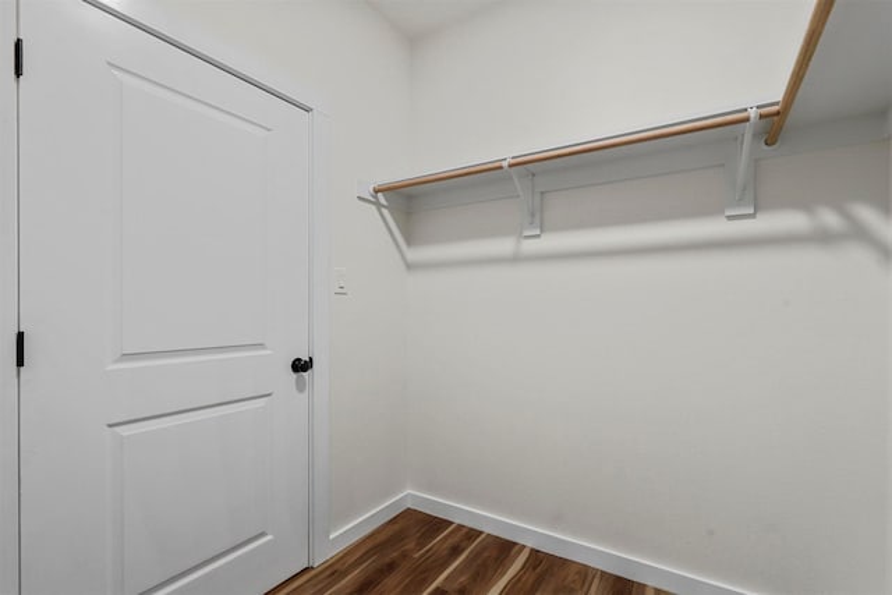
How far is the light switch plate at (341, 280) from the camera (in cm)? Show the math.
Endpoints: (340, 267), (340, 295)
True size ≈ 12.3 cm
Size in the image = 295 − 267 = 28 px
Focal length ≈ 440 px
Distance from the camera = focal length × true size / size in the image = 440 × 12.3 / 28 = 193.3 cm
